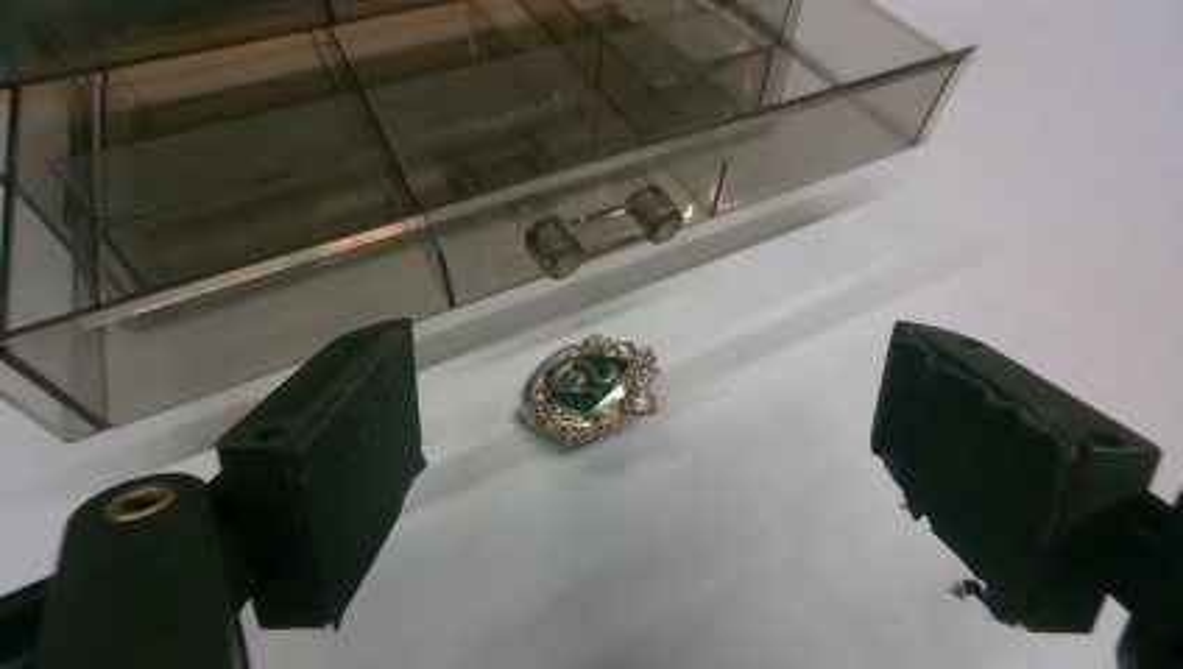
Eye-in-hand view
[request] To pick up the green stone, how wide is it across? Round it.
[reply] 0.02 meters
